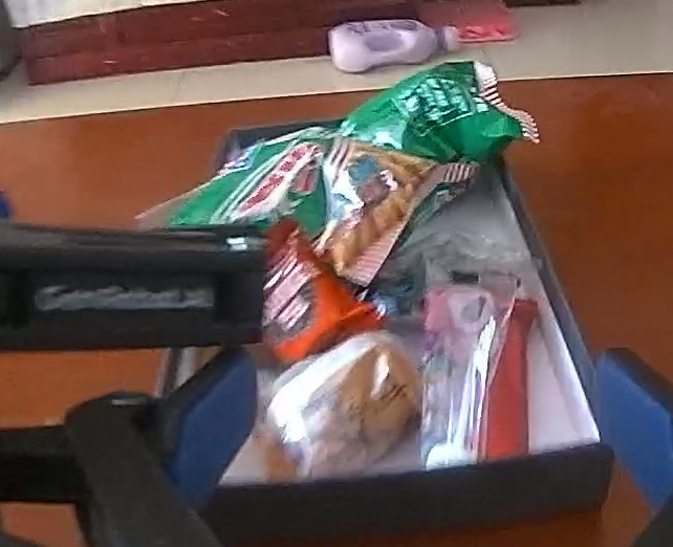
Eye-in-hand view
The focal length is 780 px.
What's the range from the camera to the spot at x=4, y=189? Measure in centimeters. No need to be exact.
56
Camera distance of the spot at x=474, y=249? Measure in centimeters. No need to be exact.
39
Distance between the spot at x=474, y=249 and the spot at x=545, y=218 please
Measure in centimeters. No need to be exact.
8
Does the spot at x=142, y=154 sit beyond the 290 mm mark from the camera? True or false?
true
